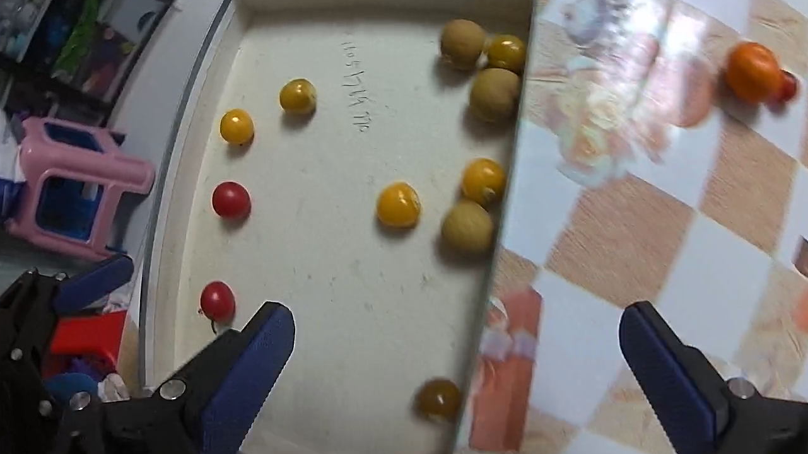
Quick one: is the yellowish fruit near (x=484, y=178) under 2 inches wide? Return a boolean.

true

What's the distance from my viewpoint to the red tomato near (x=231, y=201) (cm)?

Looks like 19.8 centimetres.

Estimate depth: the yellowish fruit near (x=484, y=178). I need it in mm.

Roughly 182 millimetres from the viewpoint.

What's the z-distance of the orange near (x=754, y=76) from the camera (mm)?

162 millimetres or so.

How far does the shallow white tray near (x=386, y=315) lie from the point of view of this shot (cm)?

Approximately 19.4 centimetres.

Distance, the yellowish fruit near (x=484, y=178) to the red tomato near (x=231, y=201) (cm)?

Approximately 14.4 centimetres.

